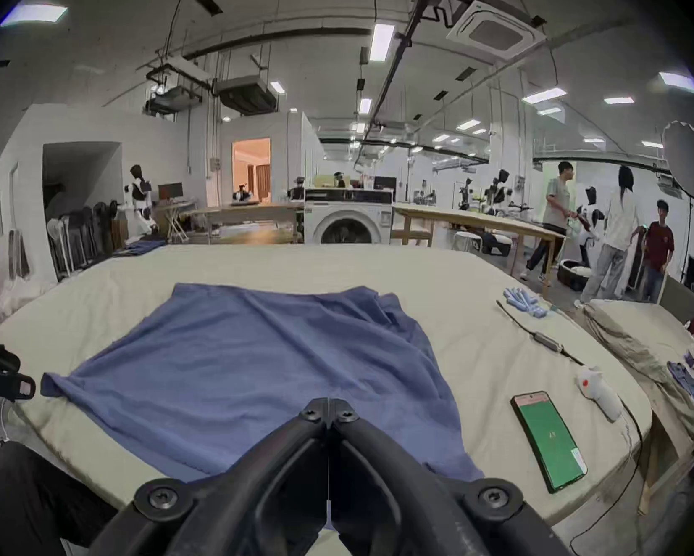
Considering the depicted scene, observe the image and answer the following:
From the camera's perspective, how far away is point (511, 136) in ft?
15.446

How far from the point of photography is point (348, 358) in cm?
34.8

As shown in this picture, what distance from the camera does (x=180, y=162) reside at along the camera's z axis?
471.7cm

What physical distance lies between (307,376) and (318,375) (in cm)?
1.5

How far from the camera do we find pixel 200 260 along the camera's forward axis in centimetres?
83.3

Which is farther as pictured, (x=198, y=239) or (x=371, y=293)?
(x=198, y=239)

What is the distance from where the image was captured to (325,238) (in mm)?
1627

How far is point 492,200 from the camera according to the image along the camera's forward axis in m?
3.779

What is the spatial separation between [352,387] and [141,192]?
4.251 metres

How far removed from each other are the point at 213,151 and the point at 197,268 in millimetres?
6279

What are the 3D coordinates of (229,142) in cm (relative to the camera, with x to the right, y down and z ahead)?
(-314.7, -380.9, 540.7)

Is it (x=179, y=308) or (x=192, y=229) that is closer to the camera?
(x=179, y=308)

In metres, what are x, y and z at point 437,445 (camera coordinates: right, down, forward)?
(0.103, 0.178, 0.206)

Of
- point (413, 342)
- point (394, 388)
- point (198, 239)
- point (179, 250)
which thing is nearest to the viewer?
point (394, 388)

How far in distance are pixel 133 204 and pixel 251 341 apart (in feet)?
13.431

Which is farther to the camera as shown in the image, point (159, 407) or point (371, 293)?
point (371, 293)

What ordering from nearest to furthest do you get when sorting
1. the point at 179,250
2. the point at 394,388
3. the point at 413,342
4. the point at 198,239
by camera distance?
the point at 394,388, the point at 413,342, the point at 179,250, the point at 198,239

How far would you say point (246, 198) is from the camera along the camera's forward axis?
349.1 centimetres

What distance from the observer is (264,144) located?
5730 mm

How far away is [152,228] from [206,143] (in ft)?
10.566

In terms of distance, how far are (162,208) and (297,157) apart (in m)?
3.597

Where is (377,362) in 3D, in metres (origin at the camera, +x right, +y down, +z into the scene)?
(0.046, 0.123, 0.333)

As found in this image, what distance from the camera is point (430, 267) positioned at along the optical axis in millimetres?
869
